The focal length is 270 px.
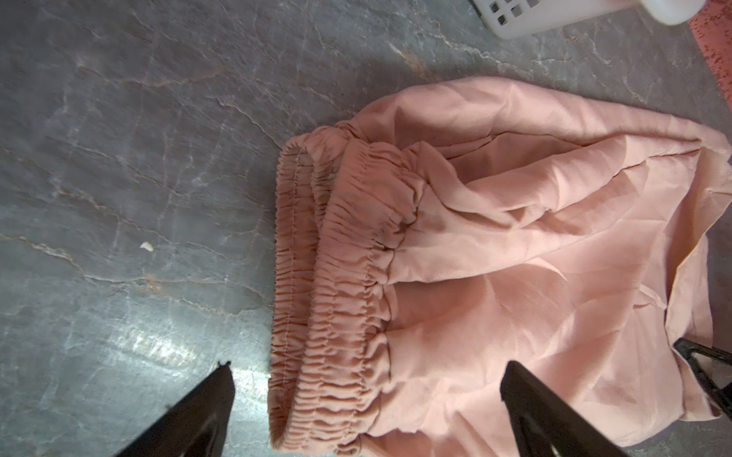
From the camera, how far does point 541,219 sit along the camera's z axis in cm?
18.1

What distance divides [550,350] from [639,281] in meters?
0.134

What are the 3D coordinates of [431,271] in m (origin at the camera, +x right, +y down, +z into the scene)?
(0.035, 0.022, 0.145)

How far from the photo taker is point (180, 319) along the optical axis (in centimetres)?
15.3

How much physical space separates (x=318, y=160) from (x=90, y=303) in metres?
0.133

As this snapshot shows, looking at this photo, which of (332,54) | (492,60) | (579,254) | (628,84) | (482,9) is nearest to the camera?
(332,54)

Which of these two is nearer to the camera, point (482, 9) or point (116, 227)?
point (116, 227)

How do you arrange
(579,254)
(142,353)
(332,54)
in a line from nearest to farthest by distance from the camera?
(142,353) → (332,54) → (579,254)

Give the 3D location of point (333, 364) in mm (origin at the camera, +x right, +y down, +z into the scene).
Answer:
(-14, 57, 123)

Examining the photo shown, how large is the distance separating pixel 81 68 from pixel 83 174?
0.048 m

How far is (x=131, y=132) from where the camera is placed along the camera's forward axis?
5.52 inches

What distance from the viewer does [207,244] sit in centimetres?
15.5

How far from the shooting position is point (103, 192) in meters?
0.138

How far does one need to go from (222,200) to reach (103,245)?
5.9 centimetres

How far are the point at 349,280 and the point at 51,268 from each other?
14.4cm

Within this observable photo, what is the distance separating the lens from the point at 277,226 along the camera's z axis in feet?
0.537

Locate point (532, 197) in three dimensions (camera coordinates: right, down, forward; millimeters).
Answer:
(96, -17, 157)

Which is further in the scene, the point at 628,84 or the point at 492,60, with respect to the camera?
the point at 628,84

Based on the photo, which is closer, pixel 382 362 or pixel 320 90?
pixel 382 362

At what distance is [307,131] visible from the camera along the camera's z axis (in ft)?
0.562

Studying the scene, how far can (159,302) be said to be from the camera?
14.9 centimetres

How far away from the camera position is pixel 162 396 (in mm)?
152

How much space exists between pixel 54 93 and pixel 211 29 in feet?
0.257
